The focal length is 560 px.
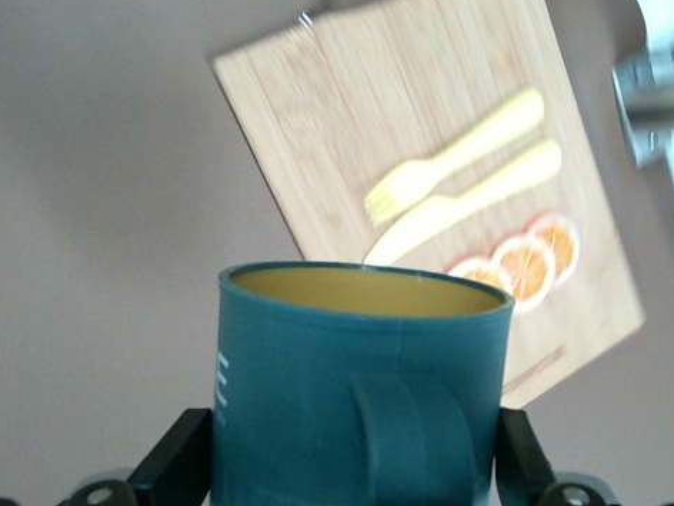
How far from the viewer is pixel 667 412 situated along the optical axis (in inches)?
19.84

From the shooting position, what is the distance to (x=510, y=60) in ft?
1.265

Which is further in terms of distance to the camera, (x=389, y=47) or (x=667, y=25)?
(x=667, y=25)

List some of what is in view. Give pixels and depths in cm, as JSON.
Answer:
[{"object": "cup", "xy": [356, 420], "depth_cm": 11.4}]

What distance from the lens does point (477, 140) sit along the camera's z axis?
38.3cm

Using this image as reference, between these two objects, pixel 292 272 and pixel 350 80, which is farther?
pixel 350 80

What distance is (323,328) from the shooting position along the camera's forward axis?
11.3 centimetres

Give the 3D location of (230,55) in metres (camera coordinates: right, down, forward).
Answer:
(-0.064, -0.120, 0.340)

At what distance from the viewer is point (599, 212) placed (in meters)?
0.427

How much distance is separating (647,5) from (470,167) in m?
0.223

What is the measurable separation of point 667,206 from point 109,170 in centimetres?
44.8

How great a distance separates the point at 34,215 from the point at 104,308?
68mm

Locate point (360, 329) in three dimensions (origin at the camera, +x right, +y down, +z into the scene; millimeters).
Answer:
(5, 15, 112)

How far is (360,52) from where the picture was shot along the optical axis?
35.8 cm

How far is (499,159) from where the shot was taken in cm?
39.3

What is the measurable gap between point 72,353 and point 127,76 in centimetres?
17.2

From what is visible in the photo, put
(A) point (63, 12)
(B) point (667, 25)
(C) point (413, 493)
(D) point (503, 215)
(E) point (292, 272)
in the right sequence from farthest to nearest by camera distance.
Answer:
1. (B) point (667, 25)
2. (D) point (503, 215)
3. (A) point (63, 12)
4. (E) point (292, 272)
5. (C) point (413, 493)

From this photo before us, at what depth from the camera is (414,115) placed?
37.3 cm
